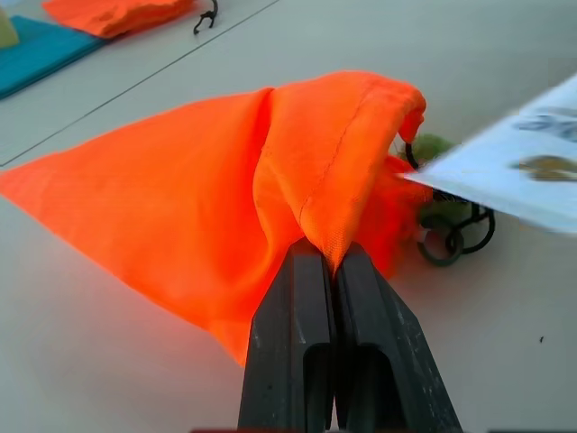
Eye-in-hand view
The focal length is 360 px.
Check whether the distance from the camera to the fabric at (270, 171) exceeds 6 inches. no
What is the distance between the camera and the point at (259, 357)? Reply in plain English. The point at (259, 357) lies at roughly 2.4 inches from the camera.
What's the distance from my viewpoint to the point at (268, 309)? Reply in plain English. Relative to the camera, the point at (268, 309) sits at a depth of 2.7 inches.
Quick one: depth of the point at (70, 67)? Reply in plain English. The point at (70, 67) appears at a camera distance of 14.1 inches.
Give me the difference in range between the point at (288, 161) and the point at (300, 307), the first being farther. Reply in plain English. The depth of the point at (288, 161) exceeds that of the point at (300, 307) by 1.5 inches.
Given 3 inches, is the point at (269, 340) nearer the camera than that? yes
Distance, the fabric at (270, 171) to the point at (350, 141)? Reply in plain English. distance from the fabric at (270, 171) to the point at (350, 141) is roughly 1.0 inches
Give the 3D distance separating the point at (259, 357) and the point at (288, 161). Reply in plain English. The distance from the point at (259, 357) to the point at (288, 161) is 2.5 inches.
